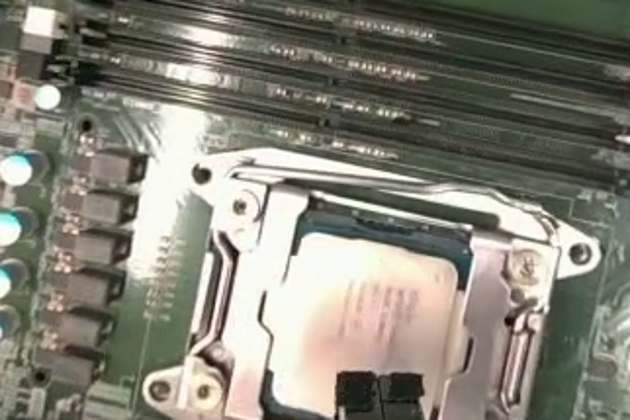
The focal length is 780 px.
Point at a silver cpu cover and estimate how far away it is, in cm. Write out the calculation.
Position in the image: (343, 266)
Edges: (199, 291), (539, 355)
Span in the image = sqrt((539 - 199)^2 + (355 - 291)^2) = 346 px
True span: about 8.3 cm
Depth = focal length * true span / span in the image = 780 * 8.3 / 346 = 18.7 cm
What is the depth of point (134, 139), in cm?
19.6
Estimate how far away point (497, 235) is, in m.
0.18
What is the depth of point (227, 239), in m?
0.19
